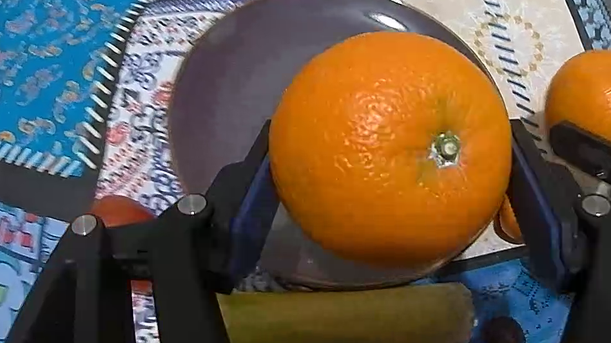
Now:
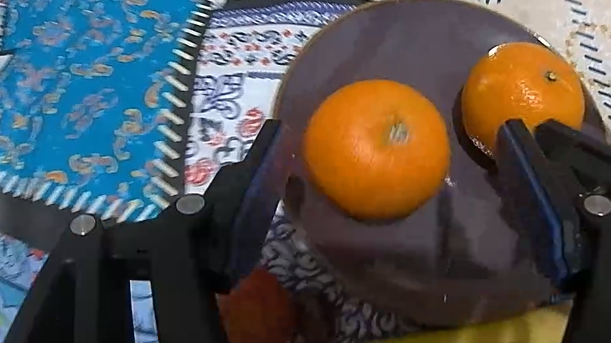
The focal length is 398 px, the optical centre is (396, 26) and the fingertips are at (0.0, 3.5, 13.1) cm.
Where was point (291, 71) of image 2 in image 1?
[193, 49]
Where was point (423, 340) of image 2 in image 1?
[279, 299]
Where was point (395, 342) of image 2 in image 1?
[253, 297]
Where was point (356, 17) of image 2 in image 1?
[261, 4]
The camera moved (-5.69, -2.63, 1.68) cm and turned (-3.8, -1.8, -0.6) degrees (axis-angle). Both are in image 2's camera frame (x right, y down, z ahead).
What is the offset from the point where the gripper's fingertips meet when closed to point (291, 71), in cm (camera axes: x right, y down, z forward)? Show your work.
In image 1: (193, 49)
Lens distortion: too large to triangulate
Depth by eye ≈ 19.9 cm
Right of the camera ≈ -5.4 cm
Down from the camera ≈ 2.3 cm
Offset = (right, down, depth) - fingertips = (-5.4, 2.3, 19.9) - (0.0, 3.5, 13.1) = (-5.4, -1.2, 6.8) cm
Between the fingers? no
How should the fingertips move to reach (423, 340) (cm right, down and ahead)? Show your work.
In image 1: (279, 299)
Lens distortion: too large to triangulate
Depth by eye ≈ 12.6 cm
Right of the camera ≈ 1.1 cm
Down from the camera ≈ 13.1 cm
Offset = (right, down, depth) - fingertips = (1.1, 13.1, 12.6) - (0.0, 3.5, 13.1) = (1.1, 9.6, -0.5) cm
Between the fingers? no
